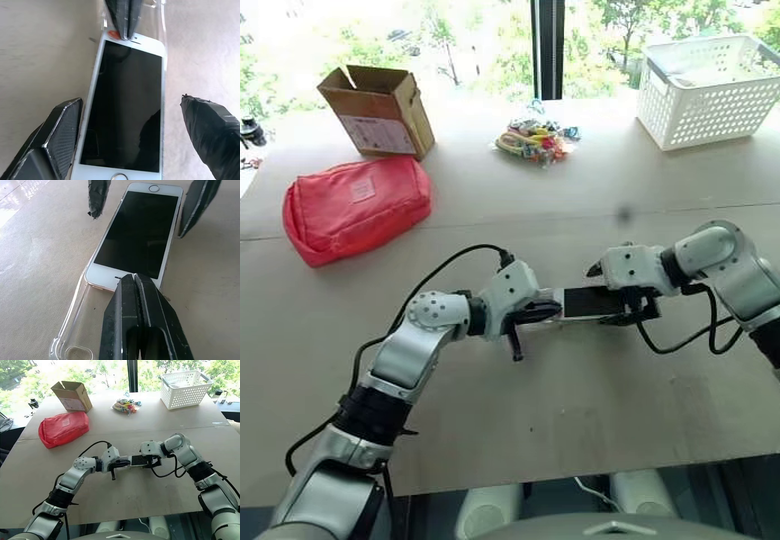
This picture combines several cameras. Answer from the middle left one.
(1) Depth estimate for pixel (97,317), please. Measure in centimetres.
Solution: 9.4
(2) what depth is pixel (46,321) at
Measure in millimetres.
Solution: 91
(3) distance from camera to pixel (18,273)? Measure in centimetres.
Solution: 11.3
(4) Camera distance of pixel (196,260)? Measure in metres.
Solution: 0.110
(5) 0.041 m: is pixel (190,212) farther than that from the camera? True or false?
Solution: True
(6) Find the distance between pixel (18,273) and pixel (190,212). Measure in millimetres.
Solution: 130
